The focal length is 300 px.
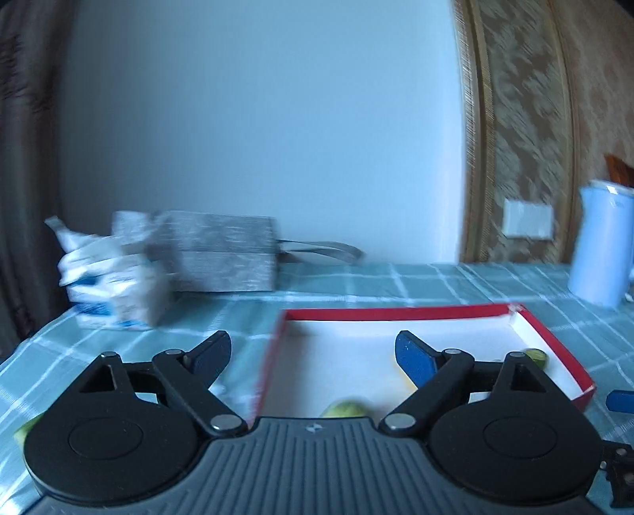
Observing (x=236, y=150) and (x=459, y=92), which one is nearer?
(x=459, y=92)

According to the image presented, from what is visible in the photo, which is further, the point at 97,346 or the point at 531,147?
the point at 531,147

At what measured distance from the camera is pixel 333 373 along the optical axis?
0.918ft

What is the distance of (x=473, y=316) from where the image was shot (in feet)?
1.111

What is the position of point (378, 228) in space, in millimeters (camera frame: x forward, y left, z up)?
(730, -160, 90)

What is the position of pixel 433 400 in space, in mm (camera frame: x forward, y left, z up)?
(67, -31, -36)

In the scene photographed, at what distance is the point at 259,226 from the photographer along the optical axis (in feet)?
1.449

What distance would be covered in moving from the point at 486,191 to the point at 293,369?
59.2cm

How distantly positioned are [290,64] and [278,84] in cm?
6.1

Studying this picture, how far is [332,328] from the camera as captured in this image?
345 millimetres

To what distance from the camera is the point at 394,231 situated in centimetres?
73.1

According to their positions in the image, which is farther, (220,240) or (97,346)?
(220,240)

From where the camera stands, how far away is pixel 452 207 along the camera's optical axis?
2.160 feet

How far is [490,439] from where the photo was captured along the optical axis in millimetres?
48

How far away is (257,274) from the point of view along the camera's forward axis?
452 millimetres

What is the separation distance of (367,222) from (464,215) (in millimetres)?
241

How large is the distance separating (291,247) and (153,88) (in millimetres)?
615

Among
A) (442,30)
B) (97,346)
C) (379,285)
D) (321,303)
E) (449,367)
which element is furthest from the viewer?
(442,30)

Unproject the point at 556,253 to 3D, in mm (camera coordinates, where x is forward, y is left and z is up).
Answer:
(637, -691, 31)

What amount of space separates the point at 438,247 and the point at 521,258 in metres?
0.239

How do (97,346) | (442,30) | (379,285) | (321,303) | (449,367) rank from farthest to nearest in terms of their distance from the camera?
1. (442,30)
2. (379,285)
3. (321,303)
4. (97,346)
5. (449,367)

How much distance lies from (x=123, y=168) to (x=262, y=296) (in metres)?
0.628

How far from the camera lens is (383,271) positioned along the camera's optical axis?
1.804ft
